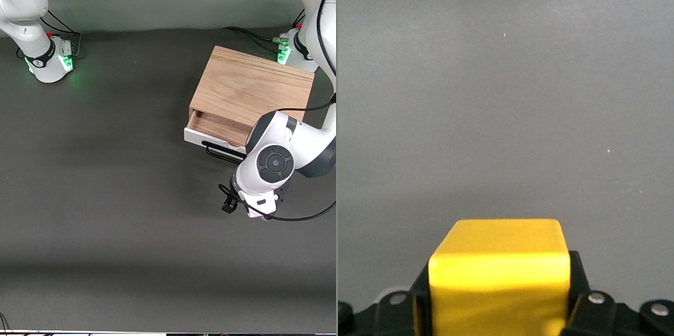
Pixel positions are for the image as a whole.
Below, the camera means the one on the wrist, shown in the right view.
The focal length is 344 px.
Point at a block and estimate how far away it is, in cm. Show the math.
Pixel: (497, 266)
Edges: (429, 291), (569, 291)
Size in pixels = 569 − 429 = 140 px
Real size ≈ 5.1 cm
Distance from the camera = focal length × real size ÷ size in pixels = 344 × 5.1 ÷ 140 = 12.5 cm
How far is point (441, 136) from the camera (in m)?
0.542
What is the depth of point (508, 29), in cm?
50.5
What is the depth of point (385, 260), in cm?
59.1
